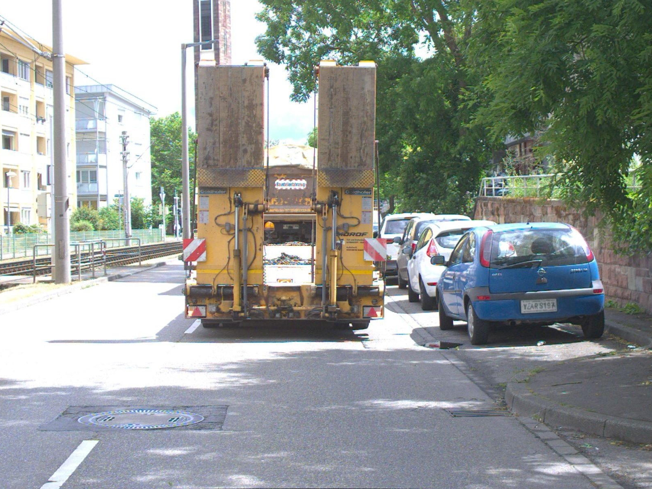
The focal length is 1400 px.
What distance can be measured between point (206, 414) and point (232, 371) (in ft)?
9.71

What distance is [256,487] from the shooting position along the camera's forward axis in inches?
316

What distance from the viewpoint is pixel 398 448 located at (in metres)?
9.46

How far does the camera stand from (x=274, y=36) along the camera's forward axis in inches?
1875

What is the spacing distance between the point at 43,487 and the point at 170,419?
267 centimetres

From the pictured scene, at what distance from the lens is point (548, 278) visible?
1643 centimetres

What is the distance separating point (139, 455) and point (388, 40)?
39.9 m

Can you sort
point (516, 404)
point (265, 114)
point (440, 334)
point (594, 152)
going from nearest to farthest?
point (594, 152)
point (516, 404)
point (265, 114)
point (440, 334)

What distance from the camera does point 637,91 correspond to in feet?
31.6

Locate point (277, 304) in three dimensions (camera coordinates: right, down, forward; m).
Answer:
(-0.61, 0.74, 17.41)

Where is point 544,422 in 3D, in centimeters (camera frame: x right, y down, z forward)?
(161, 130, 1031)

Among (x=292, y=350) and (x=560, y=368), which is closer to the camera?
(x=560, y=368)

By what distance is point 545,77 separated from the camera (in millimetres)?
9591

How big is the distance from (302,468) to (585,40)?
11.6 feet

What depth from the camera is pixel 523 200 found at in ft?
96.8

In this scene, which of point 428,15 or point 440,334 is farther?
point 428,15

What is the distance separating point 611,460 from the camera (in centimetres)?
892

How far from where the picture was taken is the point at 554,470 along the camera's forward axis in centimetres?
856

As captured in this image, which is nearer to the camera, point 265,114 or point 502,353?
point 502,353

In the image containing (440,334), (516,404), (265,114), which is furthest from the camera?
(440,334)

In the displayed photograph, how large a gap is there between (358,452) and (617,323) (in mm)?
9383

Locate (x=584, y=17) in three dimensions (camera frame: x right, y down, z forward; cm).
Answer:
(179, -156, 970)

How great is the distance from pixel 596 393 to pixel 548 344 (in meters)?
5.45
